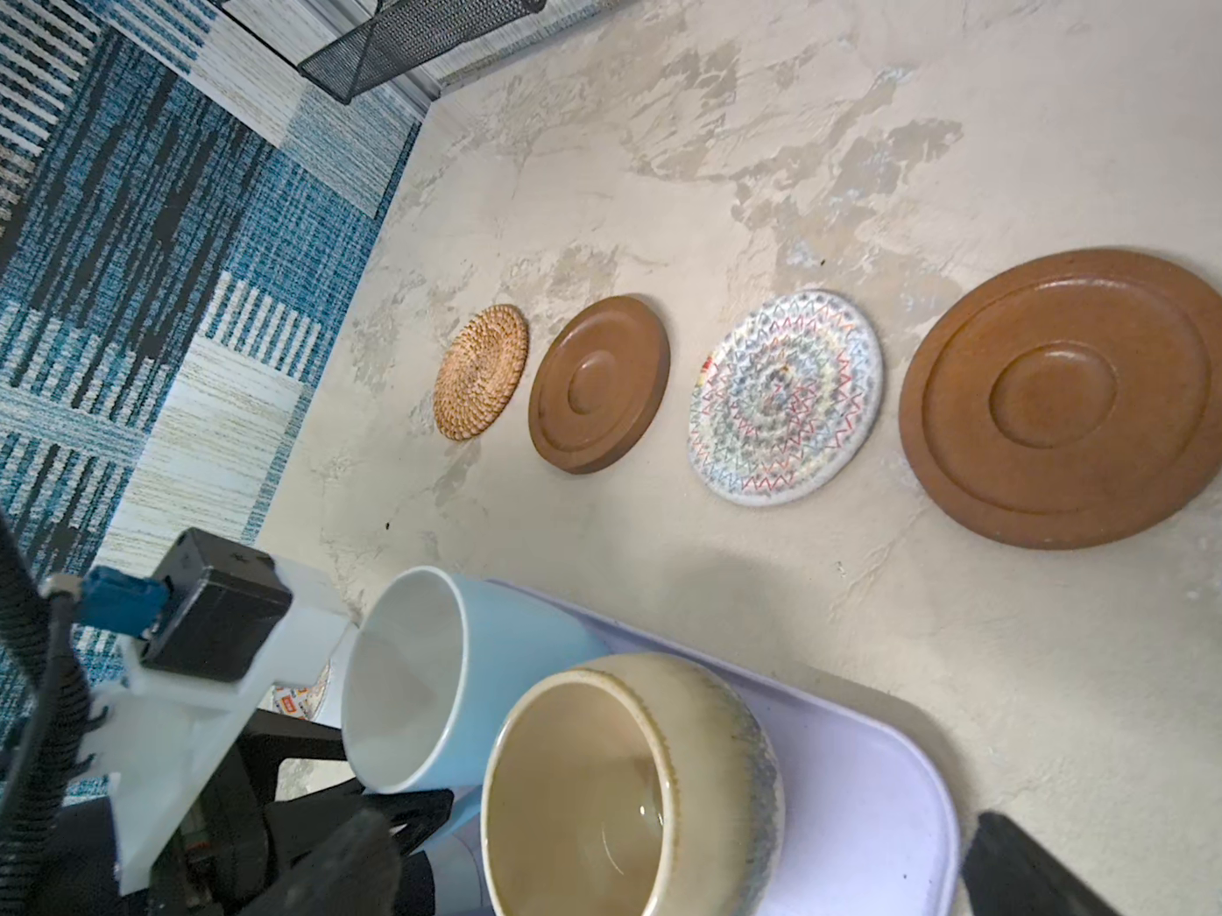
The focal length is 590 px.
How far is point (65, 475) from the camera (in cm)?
57.5
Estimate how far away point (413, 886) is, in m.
0.290
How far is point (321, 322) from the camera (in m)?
0.719
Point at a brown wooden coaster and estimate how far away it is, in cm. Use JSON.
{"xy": [1078, 377], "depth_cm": 22.1}
